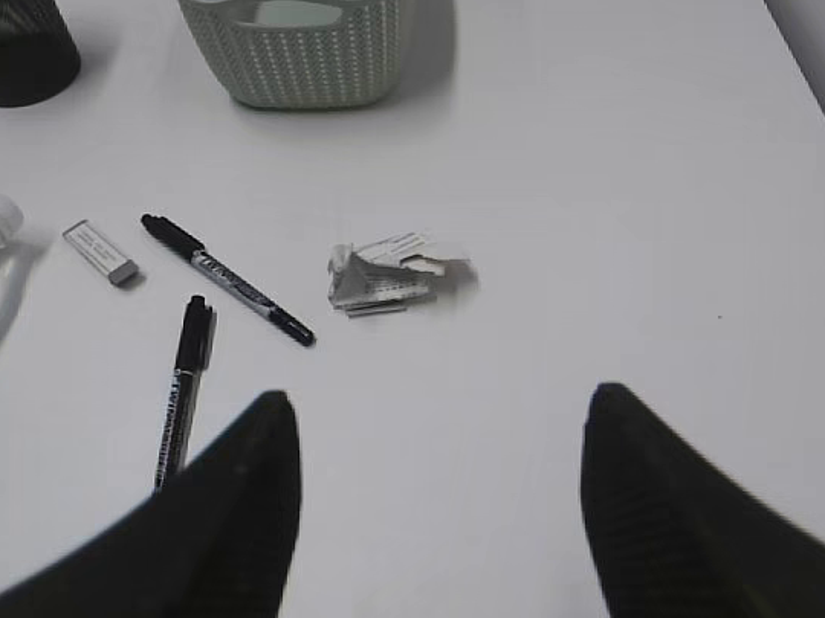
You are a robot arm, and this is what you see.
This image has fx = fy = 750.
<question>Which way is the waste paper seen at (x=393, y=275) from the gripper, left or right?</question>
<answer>left</answer>
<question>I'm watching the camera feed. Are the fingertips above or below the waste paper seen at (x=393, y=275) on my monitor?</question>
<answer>below</answer>
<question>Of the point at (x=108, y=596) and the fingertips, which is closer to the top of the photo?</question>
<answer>the fingertips</answer>
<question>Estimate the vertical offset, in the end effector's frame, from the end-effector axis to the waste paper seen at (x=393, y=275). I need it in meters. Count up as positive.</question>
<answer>-0.092</answer>
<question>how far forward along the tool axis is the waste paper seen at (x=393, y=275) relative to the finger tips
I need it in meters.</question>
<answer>0.280</answer>
